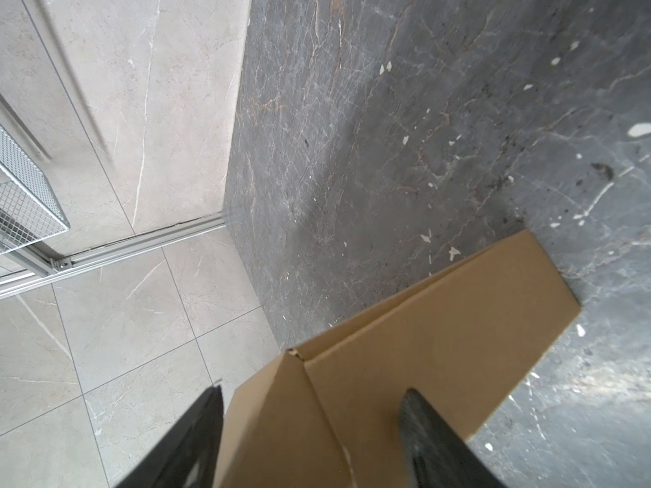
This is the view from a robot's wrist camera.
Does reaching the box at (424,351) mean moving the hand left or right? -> Right.
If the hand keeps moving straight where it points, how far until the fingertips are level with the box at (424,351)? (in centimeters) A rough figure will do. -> 2 cm.
